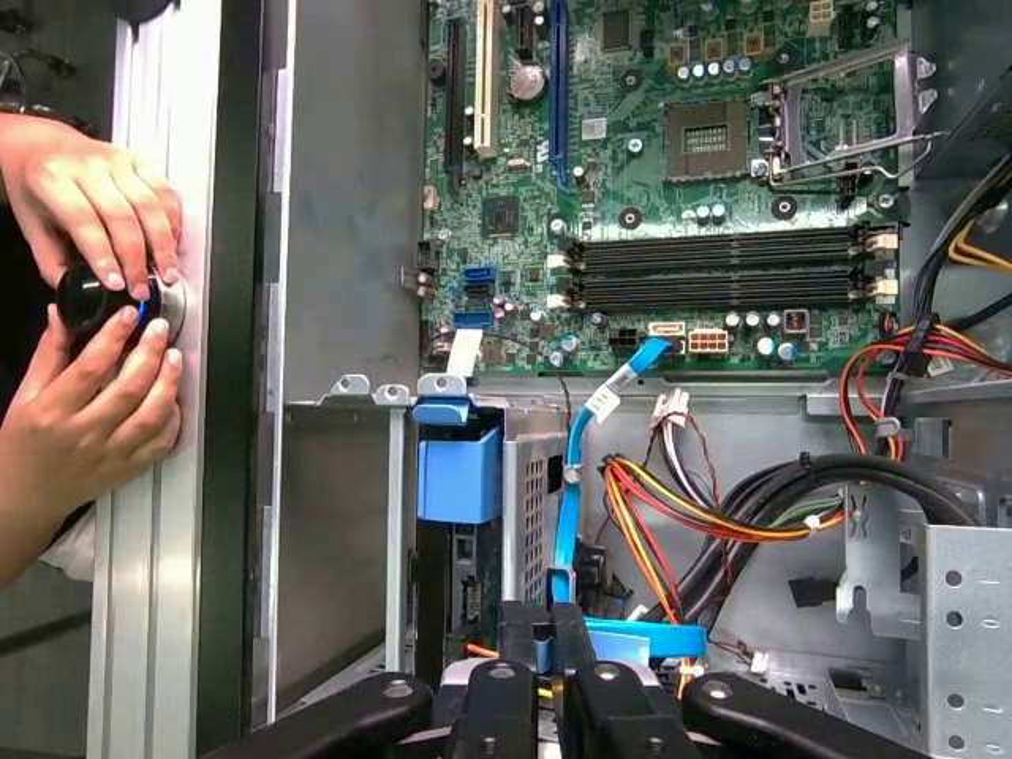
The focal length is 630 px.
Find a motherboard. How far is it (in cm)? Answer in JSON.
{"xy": [641, 177], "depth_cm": 32.8}
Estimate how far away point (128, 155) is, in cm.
42.9
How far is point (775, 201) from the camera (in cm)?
30.6
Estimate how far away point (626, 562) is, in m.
0.33
